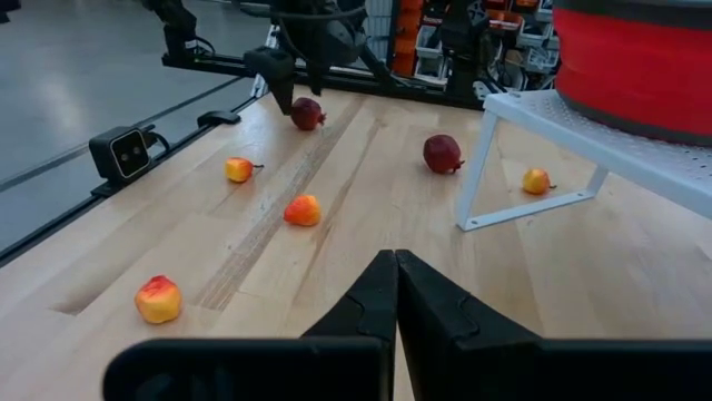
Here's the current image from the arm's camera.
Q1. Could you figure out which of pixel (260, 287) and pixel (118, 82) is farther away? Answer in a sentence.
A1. Checking pixel (260, 287) against pixel (118, 82), the farther from the camera turns out to be pixel (118, 82).

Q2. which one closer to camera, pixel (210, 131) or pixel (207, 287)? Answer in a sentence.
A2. Of pixel (207, 287) and pixel (210, 131), the one nearer the lens is pixel (207, 287).

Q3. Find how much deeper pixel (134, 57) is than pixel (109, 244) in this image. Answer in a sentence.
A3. Subtracting the depth of pixel (109, 244) from that of pixel (134, 57) gives 346.0 cm.

